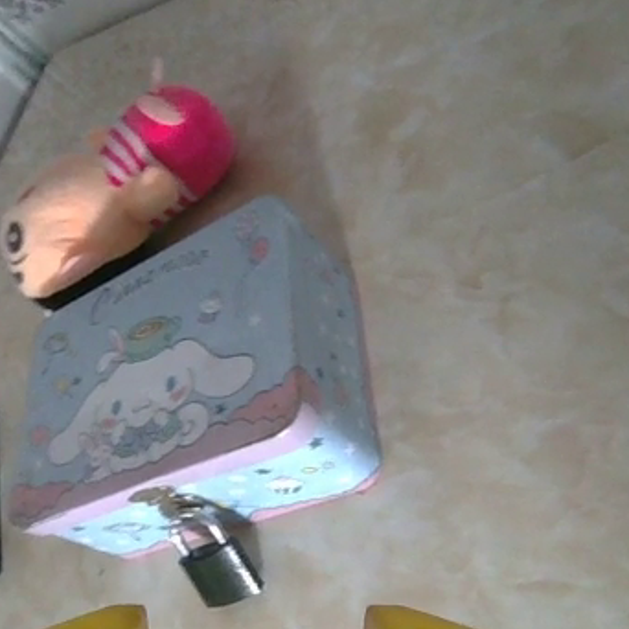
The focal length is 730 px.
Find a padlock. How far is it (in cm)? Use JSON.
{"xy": [221, 571], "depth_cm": 33.3}
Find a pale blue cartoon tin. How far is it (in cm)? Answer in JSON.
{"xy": [205, 374], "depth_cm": 31.7}
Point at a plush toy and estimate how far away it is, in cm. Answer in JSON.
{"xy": [98, 203], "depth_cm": 45.6}
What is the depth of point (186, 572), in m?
0.342
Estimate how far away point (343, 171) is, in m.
0.433
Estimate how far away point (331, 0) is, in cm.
51.8
